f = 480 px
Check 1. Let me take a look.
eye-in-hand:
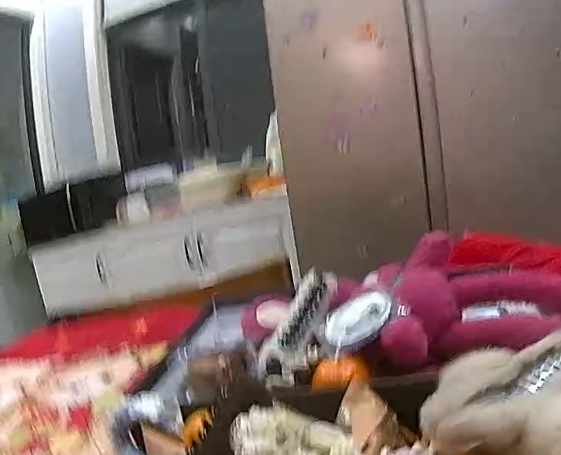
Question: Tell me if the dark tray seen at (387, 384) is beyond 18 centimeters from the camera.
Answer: yes

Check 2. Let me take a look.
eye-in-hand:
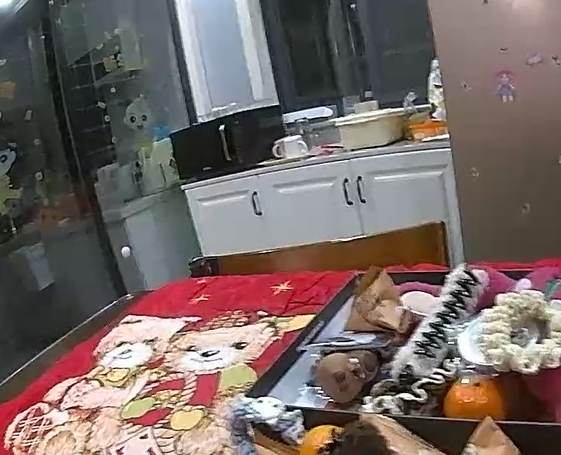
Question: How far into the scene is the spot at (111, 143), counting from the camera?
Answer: 212.3 centimeters

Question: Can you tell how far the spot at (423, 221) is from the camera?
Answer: 175.1 centimeters

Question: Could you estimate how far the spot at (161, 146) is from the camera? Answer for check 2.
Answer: 239.3 centimeters

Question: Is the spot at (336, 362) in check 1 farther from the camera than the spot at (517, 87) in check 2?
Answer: no

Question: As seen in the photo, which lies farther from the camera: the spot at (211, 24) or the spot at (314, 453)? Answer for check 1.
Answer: the spot at (211, 24)

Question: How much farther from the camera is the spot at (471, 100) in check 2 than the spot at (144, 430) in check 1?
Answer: 91.6 centimeters

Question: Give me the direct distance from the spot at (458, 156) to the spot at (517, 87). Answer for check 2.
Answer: 25.6 centimeters

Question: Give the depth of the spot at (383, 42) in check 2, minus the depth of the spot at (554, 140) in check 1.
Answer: 93.4 centimeters

